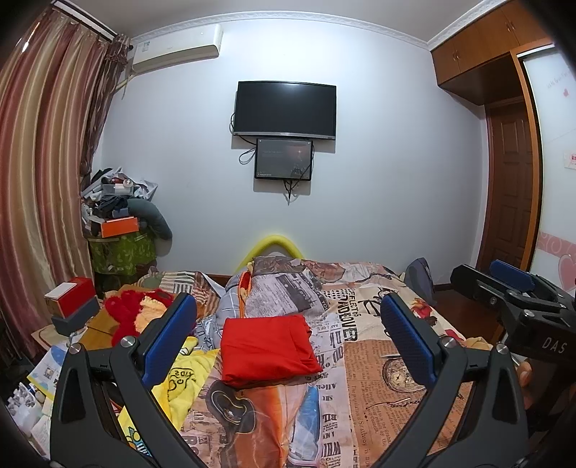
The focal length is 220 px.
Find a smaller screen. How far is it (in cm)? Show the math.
Location: (283, 159)
Edges: (254, 160), (312, 161)
Size in the image = √((312 − 254)² + (161 − 160)²) = 58 px
True size ≈ 39.5 cm
Distance from the camera = focal length × true size / size in the image = 220 × 39.5 / 58 = 149.8 cm
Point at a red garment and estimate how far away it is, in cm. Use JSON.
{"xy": [268, 351], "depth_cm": 47.5}
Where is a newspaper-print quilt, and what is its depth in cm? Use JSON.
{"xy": [382, 364], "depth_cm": 42.5}
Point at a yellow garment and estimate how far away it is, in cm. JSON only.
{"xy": [184, 378], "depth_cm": 35.2}
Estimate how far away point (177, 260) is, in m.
1.66
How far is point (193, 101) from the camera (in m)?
1.39
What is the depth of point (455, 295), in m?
1.70
